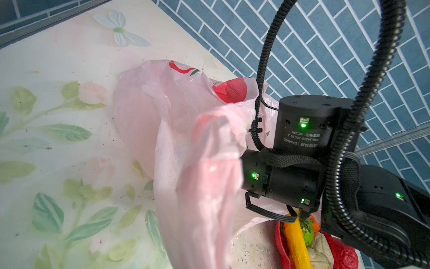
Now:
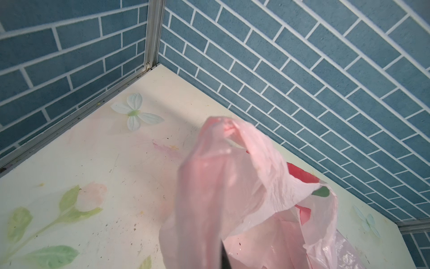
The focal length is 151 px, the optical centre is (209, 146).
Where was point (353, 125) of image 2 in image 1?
[309, 71]
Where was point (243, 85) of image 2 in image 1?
[224, 26]
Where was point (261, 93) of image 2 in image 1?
[240, 36]
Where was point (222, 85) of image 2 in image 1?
[203, 24]
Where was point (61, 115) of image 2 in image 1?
[30, 15]
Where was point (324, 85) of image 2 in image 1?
[291, 31]
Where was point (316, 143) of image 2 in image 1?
[280, 90]
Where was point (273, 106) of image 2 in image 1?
[249, 51]
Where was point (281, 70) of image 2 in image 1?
[258, 12]
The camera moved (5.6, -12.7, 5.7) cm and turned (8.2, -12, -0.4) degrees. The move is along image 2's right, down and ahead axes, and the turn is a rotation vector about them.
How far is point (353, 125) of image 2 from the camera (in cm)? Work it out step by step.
In image 1: (309, 71)
Lens distortion: small, but non-square pixels can throw off triangulation
Depth by eye ≈ 46.6 cm
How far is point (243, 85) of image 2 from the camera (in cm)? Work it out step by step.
In image 1: (224, 26)
Lens distortion: small, but non-square pixels can throw off triangulation
Depth by eye ≈ 49.9 cm
